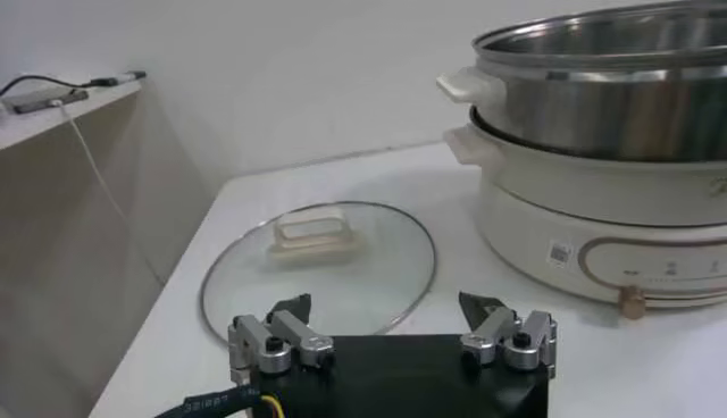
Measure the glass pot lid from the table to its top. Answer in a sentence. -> The glass pot lid stands 2.5 in high.
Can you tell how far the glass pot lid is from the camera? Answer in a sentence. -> The depth of the glass pot lid is 17.3 in.
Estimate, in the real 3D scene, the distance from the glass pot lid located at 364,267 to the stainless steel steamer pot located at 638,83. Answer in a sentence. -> Measured point to point, the glass pot lid located at 364,267 and the stainless steel steamer pot located at 638,83 are 12.0 in apart.
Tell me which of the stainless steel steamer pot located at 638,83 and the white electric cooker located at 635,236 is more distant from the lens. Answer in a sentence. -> Ranking the stainless steel steamer pot located at 638,83 and the white electric cooker located at 635,236 by depth, the farther comes out as the white electric cooker.
